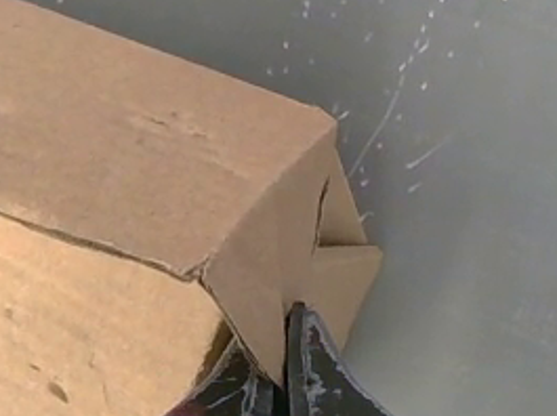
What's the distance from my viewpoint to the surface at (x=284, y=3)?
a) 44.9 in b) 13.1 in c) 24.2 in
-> b
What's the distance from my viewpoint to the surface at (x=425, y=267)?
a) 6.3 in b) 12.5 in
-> b
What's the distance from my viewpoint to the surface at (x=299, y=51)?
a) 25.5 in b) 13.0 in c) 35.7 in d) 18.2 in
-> b
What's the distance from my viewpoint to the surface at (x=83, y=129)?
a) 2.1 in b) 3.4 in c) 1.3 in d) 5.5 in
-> d
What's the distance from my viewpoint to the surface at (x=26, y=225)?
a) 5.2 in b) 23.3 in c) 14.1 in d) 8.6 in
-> a
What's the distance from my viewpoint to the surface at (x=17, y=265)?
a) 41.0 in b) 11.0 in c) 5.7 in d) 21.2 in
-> c
